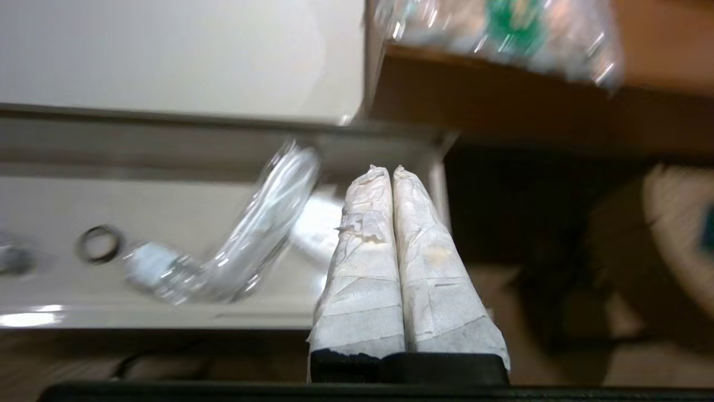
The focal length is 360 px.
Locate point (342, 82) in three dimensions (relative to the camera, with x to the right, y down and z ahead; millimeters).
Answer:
(-26, -191, 576)

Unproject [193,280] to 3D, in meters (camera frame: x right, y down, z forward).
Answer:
(-0.265, 0.125, 0.573)

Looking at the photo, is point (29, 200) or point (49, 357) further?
point (49, 357)

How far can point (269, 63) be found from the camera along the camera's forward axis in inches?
22.65

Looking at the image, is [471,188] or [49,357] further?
[471,188]

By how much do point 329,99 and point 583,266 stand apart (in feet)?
3.483

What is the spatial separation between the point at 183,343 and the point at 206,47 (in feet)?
2.458

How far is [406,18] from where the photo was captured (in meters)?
0.407

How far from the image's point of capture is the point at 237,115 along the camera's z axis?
1.758 ft

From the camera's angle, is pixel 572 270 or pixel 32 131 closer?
pixel 32 131

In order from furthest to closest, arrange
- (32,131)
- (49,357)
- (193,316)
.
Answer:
(49,357), (32,131), (193,316)

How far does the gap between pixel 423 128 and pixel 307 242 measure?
283mm

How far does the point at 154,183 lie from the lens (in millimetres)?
679

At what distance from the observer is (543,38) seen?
440 mm

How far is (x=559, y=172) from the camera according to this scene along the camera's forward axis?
1311 millimetres

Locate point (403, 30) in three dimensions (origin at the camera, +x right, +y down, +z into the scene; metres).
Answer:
(0.050, -0.194, 0.406)

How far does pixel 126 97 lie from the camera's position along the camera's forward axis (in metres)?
0.523

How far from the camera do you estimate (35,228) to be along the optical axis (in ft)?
2.047

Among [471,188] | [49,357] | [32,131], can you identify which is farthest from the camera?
[471,188]

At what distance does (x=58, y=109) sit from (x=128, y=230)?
0.225 meters

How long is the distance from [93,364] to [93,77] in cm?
74.7

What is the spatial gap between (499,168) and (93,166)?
1.178 metres

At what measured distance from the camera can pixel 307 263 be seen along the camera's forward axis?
657 mm
